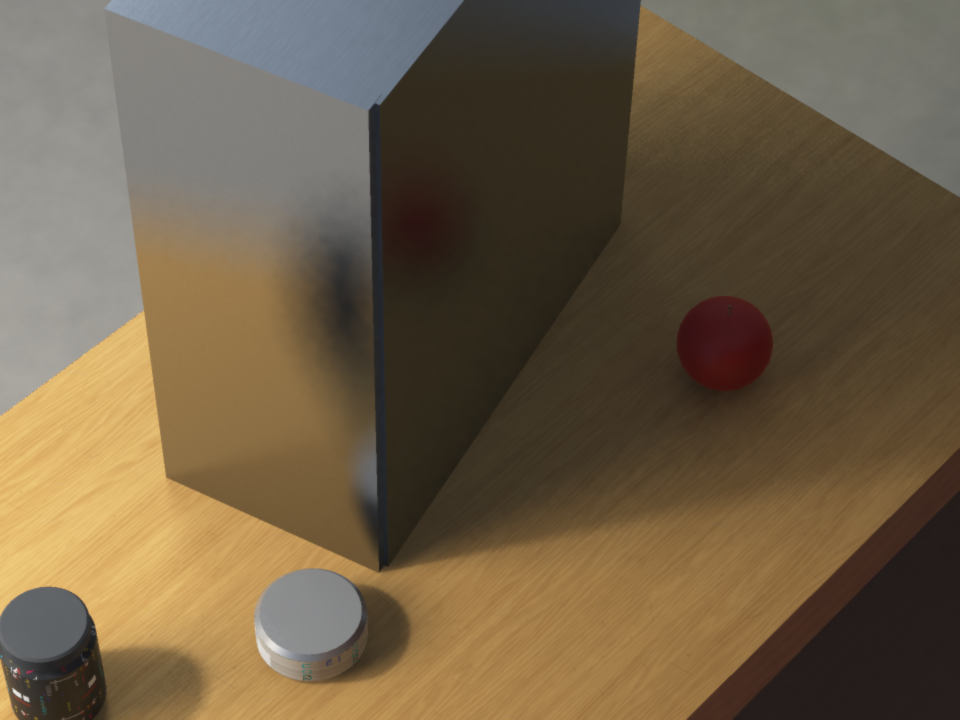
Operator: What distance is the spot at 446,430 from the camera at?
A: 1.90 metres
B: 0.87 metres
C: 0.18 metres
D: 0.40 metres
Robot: A: 1.90 metres
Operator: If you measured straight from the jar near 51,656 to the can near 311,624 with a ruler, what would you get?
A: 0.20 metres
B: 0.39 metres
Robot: A: 0.20 metres
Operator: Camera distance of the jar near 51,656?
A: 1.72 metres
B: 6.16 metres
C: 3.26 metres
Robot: A: 1.72 metres
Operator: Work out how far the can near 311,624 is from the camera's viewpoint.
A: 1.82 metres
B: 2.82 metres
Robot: A: 1.82 metres
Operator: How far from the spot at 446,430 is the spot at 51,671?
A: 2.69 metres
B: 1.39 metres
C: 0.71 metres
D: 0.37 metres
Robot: D: 0.37 metres
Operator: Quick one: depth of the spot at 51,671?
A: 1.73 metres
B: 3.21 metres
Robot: A: 1.73 metres
